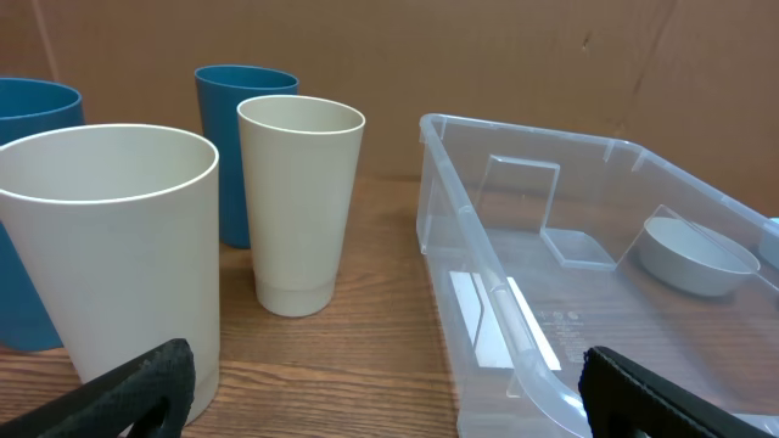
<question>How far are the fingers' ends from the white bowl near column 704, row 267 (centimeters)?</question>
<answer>Approximately 41.5 centimeters.</answer>
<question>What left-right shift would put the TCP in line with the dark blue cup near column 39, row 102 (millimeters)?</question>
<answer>I'd say 237 millimeters left.</answer>
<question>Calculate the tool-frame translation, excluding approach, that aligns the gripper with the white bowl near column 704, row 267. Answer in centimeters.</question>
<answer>Move the gripper 30.3 centimeters right and 13.5 centimeters down.</answer>
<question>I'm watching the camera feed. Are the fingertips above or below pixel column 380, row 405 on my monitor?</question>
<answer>The fingertips appear above pixel column 380, row 405 in the image.</answer>
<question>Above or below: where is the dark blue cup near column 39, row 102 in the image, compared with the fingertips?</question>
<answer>In the image, the dark blue cup near column 39, row 102 is above the fingertips.</answer>
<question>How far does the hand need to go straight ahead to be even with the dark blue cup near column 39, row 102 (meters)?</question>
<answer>0.200 meters.</answer>
